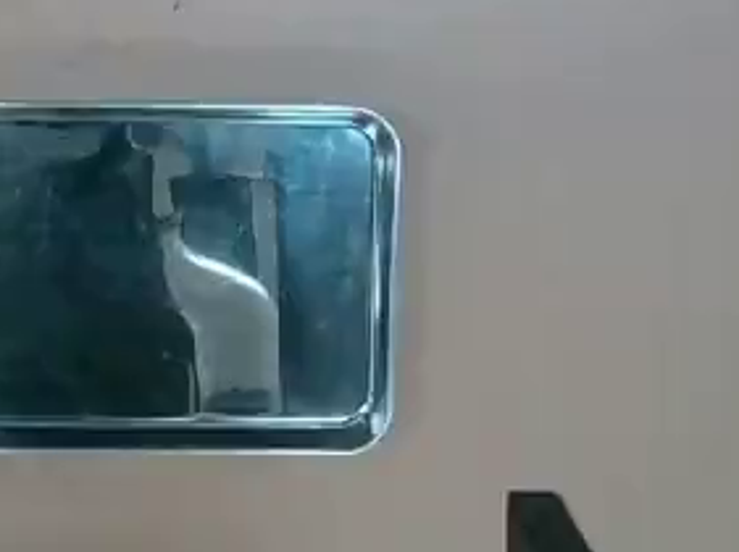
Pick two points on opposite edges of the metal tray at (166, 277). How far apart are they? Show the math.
Real size ~ 20.3 cm
Opposite edges: (161, 447), (165, 105)
Size in pixels = sqrt((165 - 161)**2 + (447 - 105)**2) = 342 px
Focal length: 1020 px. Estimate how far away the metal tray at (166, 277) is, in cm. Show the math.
Distance = focal length * real size / size in pixels = 1020 * 20.3 / 342 = 60.5 cm
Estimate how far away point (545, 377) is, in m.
0.61
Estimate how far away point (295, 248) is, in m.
0.59
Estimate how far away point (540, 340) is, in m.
0.60
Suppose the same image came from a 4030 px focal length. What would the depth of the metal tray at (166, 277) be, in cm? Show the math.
Distance = focal length * real size / size in pixels = 4030 * 20.3 / 342 = 239.2 cm
